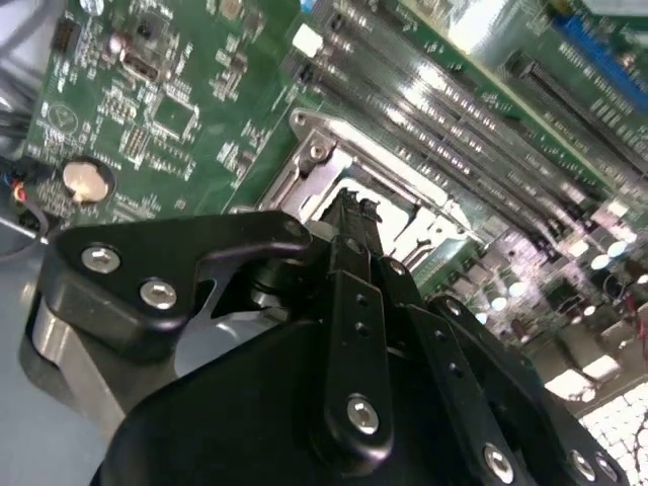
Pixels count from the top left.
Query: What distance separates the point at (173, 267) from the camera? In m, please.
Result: 0.077 m.
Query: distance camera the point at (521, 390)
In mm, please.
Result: 93 mm.
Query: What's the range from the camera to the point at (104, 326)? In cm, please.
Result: 6.6 cm.
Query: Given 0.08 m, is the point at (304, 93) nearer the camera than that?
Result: No.
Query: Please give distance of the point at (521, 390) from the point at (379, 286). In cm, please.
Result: 4.5 cm.
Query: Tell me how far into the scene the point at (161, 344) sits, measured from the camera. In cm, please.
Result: 6.8 cm.
